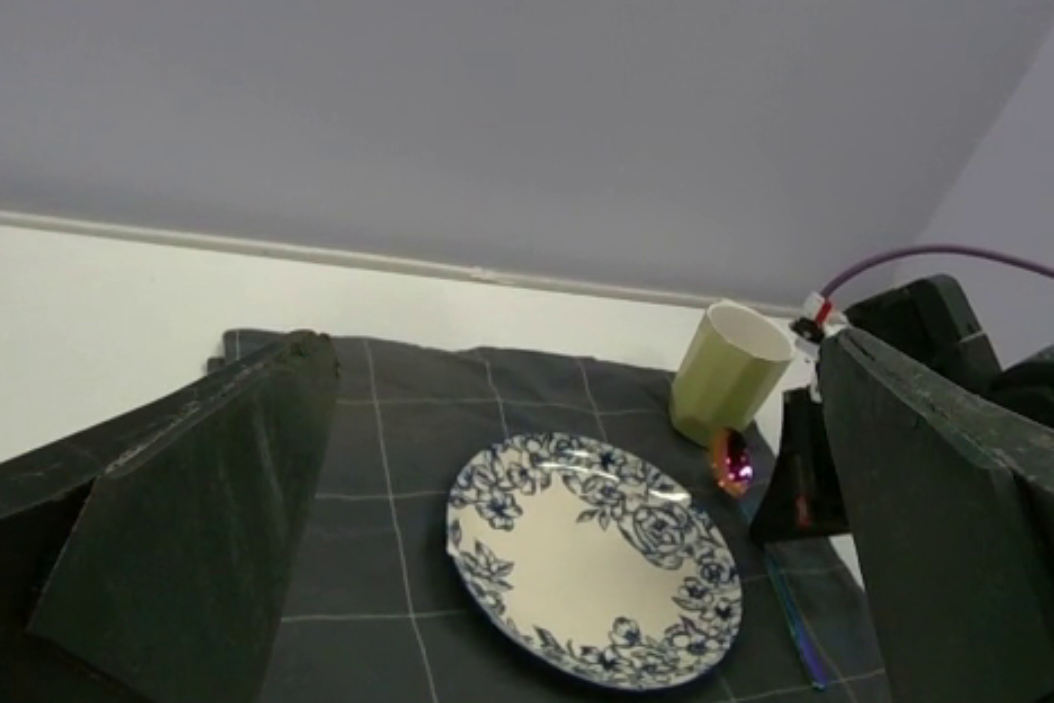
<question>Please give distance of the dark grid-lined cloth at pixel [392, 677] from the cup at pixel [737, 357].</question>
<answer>About 36.5 cm.</answer>
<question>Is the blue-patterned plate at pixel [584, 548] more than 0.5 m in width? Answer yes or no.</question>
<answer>no</answer>
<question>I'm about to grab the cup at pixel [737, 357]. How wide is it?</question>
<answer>roughly 7.4 cm</answer>
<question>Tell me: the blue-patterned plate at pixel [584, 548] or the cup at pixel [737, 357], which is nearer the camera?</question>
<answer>The blue-patterned plate.</answer>
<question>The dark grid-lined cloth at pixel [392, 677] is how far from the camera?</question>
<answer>Maybe 47.7 cm.</answer>
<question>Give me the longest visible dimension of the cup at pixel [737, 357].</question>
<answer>Probably 12.6 cm.</answer>
